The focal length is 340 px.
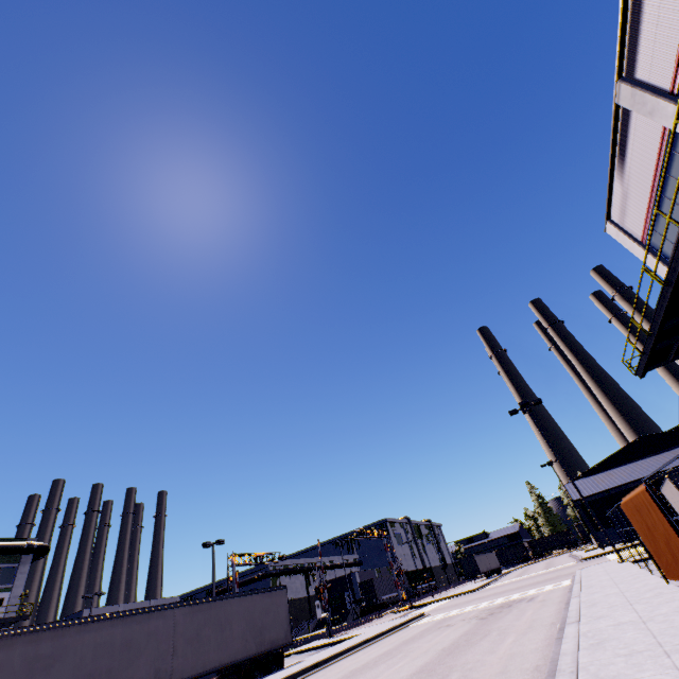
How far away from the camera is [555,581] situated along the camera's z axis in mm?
22828

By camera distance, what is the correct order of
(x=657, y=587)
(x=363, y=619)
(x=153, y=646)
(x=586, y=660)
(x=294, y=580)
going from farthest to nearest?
(x=294, y=580) > (x=363, y=619) > (x=153, y=646) > (x=657, y=587) > (x=586, y=660)

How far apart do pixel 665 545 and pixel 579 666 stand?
4337mm

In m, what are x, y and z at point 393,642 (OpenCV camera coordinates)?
(2.69, 15.22, 17.06)

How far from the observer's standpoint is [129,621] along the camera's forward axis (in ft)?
45.5

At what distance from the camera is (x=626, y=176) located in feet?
52.8

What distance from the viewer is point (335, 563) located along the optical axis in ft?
231

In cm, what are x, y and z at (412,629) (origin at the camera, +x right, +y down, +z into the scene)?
(429, 1712, 2003)

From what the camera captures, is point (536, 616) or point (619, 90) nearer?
point (536, 616)

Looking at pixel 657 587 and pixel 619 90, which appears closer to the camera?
pixel 657 587

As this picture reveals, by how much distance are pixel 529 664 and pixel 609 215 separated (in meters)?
21.2

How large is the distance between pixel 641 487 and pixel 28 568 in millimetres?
51455

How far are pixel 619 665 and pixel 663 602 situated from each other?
461 cm

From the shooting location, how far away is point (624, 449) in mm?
46969

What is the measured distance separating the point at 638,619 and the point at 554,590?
14942mm

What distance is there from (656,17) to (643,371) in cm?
1489

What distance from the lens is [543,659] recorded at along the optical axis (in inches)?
291

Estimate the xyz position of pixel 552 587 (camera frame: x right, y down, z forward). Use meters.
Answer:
(12.74, 14.83, 20.33)

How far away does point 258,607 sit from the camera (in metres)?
18.8

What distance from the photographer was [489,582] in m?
44.5

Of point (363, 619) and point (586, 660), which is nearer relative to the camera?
point (586, 660)

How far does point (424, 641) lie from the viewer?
47.5 feet

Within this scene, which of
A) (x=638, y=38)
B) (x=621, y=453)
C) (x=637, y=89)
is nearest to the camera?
(x=638, y=38)
